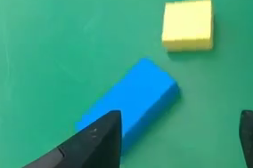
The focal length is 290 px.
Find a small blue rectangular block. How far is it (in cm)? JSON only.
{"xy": [128, 104], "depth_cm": 16.6}
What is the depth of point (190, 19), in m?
0.18
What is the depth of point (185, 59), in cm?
18.8
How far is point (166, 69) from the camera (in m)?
0.19
